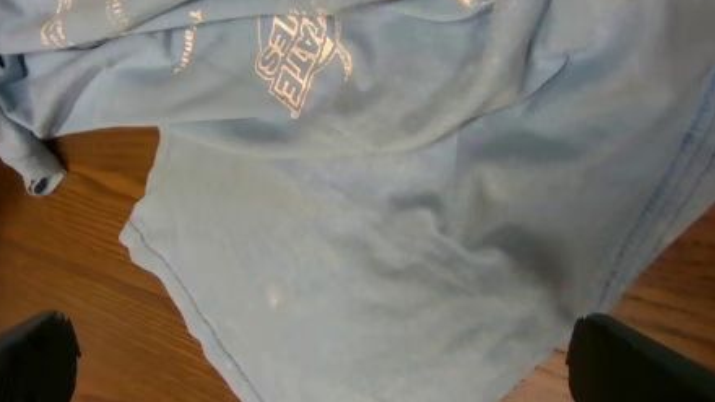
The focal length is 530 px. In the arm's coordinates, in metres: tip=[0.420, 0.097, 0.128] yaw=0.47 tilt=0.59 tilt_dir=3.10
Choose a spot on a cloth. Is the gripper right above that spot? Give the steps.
Cloth: pixel (459, 57)
Where the gripper would land: (495, 190)
Error right in the picture ≈ -0.016 m
Error up in the picture ≈ 0.052 m
Picture right, in the arm's axes = (cos(yaw), sin(yaw)) = (cos(0.47), sin(0.47)) = (0.892, 0.453)
Picture up, in the arm's axes = (-sin(yaw), cos(yaw)) = (-0.453, 0.892)
Move = error right × picture right + error up × picture up = -0.016 × (0.892, 0.453) + 0.052 × (-0.453, 0.892) = (-0.038, 0.039) m
New position = tip + move = (0.420, 0.097) + (-0.038, 0.039) = (0.382, 0.136) m
Distance to move = √((-0.038)² + 0.039²) = 0.054 m
Lined up (within 0.02 m)? 0.054 ≥ 0.02, so no
